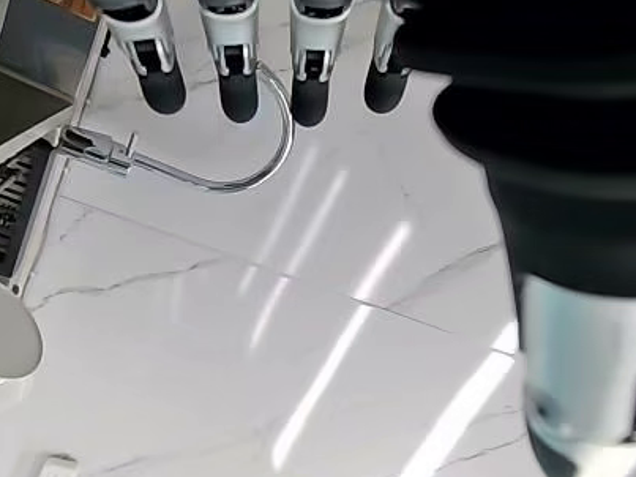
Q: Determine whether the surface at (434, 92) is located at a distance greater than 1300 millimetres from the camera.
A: No
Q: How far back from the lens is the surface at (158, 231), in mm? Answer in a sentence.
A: Judging by eye, the surface at (158, 231) is 852 millimetres from the camera.
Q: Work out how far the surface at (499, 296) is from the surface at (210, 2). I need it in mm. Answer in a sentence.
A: The distance separating the surface at (499, 296) and the surface at (210, 2) is roughly 993 millimetres.
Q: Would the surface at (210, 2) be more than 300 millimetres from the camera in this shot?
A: No
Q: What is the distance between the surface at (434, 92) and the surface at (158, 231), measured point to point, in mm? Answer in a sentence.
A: The surface at (158, 231) lies at a distance from the surface at (434, 92) of about 534 millimetres.
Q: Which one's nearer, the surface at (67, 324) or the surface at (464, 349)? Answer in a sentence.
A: Of the surface at (67, 324) and the surface at (464, 349), the camera is closer to the surface at (67, 324).
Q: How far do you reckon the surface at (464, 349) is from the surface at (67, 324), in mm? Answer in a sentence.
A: The surface at (464, 349) and the surface at (67, 324) are 793 millimetres apart.
